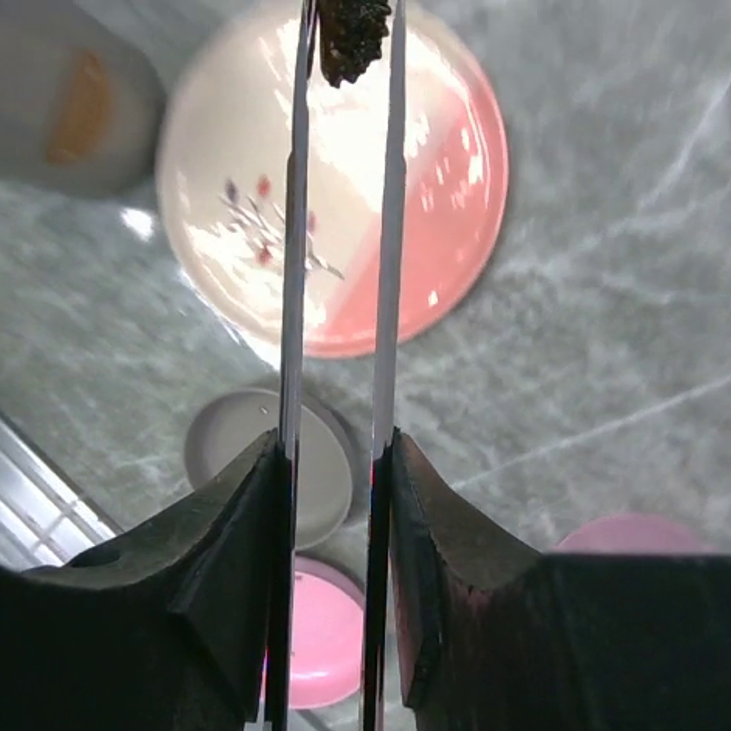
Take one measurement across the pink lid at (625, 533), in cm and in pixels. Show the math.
Physical size ≈ 7.3 cm
Opposite edges: (570, 533), (694, 533)
Size in pixels = 694 - 570 = 124 px
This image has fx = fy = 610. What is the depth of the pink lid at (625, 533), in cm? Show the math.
Distance from the camera = focal length · physical size / size in pixels = 610 · 7.3 / 124 = 35.9 cm
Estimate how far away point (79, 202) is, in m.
0.40
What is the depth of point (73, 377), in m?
0.42
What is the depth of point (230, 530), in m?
0.09
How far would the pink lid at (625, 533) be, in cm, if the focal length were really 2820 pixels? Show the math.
Distance from the camera = focal length · physical size / size in pixels = 2820 · 7.3 / 124 = 166.0 cm
